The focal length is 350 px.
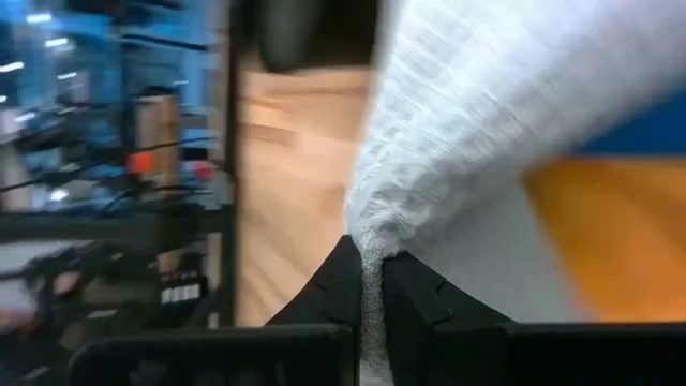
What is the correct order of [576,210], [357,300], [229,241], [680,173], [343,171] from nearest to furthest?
[357,300]
[680,173]
[576,210]
[343,171]
[229,241]

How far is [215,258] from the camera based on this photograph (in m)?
0.66

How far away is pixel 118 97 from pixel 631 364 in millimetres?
3363

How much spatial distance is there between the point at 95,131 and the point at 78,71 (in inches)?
23.24

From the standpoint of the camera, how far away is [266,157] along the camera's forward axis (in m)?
0.49

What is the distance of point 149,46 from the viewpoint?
287.3 centimetres

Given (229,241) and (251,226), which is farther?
(229,241)

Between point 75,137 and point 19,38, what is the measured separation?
90.9 cm

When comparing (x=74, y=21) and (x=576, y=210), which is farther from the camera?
(x=74, y=21)

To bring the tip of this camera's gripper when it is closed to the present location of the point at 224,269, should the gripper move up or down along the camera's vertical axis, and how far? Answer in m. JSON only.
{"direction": "down", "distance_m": 0.122}

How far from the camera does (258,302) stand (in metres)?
0.55

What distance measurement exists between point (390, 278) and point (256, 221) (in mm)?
481

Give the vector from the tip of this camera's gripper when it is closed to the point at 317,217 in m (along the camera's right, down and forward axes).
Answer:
(-0.035, 0.008, 0.274)

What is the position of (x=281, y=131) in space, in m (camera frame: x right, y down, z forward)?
(-0.076, -0.079, 0.447)

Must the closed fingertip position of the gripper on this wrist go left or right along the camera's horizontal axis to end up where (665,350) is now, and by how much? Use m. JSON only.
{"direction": "right", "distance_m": 0.023}

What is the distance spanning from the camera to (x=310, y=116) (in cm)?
38.5

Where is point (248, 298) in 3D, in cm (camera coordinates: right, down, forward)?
(-15.8, 18.0, 59.5)

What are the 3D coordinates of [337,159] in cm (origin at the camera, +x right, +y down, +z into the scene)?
(-0.3, -3.3, 34.5)

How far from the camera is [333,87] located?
34.3 cm

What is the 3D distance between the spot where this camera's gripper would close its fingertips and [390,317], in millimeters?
28

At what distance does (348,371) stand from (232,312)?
2.298 ft

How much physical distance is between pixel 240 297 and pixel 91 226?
26.3cm

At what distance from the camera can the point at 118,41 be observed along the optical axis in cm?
280.3

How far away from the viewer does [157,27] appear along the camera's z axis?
2.95 m

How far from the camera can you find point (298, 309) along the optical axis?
0.06 meters

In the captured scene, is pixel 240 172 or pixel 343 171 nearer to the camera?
pixel 343 171

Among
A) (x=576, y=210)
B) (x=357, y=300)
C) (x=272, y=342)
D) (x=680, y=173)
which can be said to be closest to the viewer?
(x=272, y=342)
